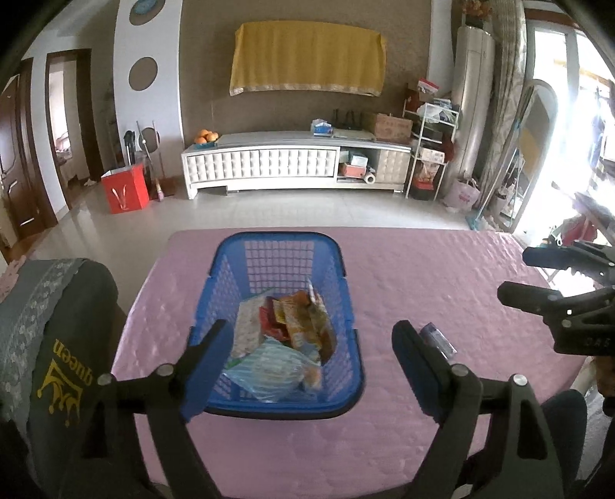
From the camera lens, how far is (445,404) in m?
0.058

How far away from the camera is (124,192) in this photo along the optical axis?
4.561ft

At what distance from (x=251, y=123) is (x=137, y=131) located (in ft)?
3.463

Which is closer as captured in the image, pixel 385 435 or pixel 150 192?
pixel 385 435

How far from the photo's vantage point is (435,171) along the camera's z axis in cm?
168.5

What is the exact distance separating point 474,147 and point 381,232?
1759 millimetres

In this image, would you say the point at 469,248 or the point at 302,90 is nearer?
the point at 469,248

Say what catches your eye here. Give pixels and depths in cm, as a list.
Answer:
- pink-covered worktop (423,291): 46.4 cm
- pale blue striped bag (269,365): 24.8 cm

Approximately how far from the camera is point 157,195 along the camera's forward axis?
165.7 centimetres

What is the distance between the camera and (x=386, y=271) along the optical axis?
0.509 meters

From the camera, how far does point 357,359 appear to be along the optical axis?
0.718ft

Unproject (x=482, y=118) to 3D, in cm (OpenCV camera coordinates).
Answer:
(144.7, -117.9, 132.9)

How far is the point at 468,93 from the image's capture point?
49.18 inches

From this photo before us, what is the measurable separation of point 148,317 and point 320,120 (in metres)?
1.750

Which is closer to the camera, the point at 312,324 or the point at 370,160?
the point at 312,324

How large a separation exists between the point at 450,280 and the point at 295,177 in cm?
142.7

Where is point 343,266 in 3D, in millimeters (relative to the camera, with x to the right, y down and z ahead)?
(44, 12, 326)

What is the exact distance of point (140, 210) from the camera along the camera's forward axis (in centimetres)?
153.0
